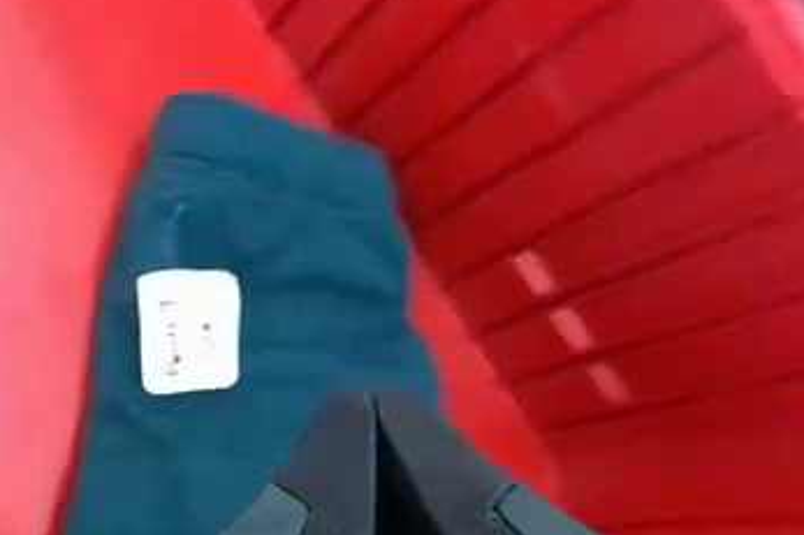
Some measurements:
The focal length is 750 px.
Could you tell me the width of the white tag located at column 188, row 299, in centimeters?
Close to 3.8 cm.
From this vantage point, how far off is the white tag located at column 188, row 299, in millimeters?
Somewhere near 289 mm.
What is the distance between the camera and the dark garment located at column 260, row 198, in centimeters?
Roughly 31.4 cm from the viewpoint.
